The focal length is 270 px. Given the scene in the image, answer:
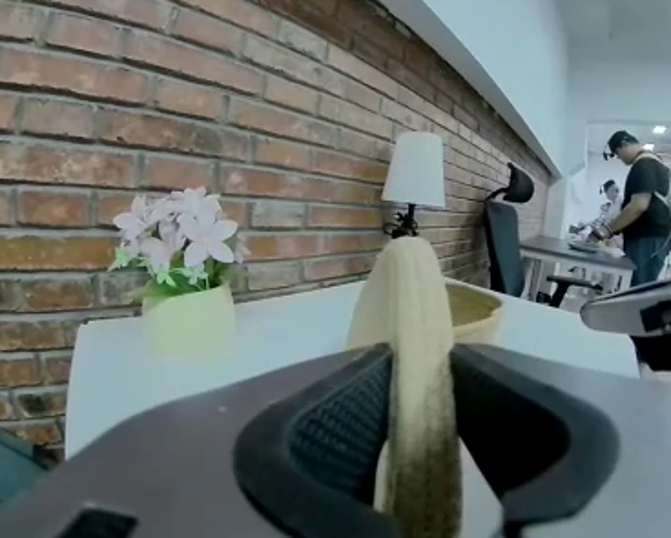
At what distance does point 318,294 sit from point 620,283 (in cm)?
184.4

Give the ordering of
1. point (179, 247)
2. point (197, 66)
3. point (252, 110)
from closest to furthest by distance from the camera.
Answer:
point (179, 247) < point (197, 66) < point (252, 110)

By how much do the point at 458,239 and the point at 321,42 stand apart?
0.89 m

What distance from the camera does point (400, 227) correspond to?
26.97 inches

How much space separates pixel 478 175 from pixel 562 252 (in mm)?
945

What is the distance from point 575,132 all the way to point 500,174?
6.339 ft

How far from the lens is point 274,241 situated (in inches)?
22.06

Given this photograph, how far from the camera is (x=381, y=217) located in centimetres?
73.5

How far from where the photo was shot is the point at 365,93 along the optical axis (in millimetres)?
582

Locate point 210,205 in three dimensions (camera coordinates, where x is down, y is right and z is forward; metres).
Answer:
(-0.083, -0.177, 0.383)

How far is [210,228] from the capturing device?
0.33 m

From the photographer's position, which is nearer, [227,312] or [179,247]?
[179,247]

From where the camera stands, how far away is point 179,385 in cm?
30.9

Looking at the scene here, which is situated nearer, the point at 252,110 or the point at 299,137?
the point at 252,110

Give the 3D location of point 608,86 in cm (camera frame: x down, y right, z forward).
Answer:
(-178.6, 268.3, 149.4)

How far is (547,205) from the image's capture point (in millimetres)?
2328

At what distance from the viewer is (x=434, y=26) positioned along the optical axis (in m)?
0.50

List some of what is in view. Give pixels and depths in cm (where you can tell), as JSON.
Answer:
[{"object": "lid", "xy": [414, 345], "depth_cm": 10.3}, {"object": "person", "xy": [635, 199]}, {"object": "box", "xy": [476, 310], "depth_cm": 41.3}]
